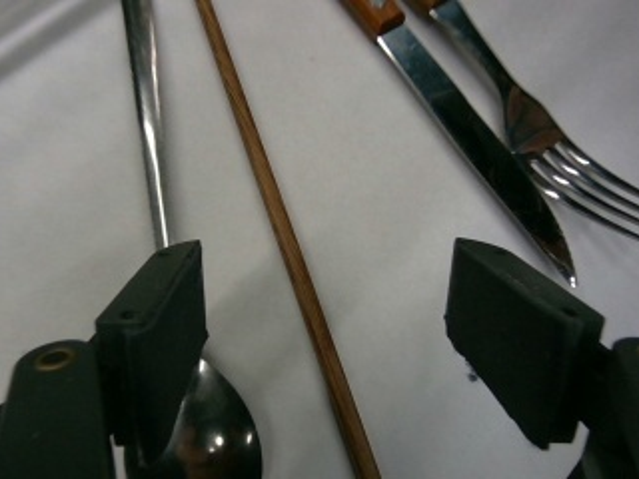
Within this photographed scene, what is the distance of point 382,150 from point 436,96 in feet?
0.09

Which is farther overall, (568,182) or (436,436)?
(568,182)

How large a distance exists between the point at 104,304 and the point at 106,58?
0.08m

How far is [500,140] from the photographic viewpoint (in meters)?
0.16

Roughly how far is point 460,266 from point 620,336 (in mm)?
104

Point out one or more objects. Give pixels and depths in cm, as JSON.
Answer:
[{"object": "spoon", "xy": [154, 150], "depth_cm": 13.8}, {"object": "wooden chopstick", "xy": [270, 200], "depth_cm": 14.1}]

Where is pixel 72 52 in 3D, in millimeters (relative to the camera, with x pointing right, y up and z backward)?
(-83, 63, -141)

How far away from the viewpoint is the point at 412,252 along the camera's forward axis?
0.482 feet

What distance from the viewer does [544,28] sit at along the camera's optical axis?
17.6cm

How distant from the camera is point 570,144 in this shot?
0.534ft

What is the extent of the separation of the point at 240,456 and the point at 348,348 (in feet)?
0.15

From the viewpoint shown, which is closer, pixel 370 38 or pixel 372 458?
pixel 372 458

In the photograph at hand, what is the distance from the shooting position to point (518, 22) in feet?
0.57

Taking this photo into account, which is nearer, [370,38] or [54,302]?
[54,302]

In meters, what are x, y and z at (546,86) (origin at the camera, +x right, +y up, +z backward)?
(0.086, 0.058, -0.170)

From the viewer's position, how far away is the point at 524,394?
70 mm

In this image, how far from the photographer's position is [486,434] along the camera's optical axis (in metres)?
0.14

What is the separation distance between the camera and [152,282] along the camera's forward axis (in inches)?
3.17
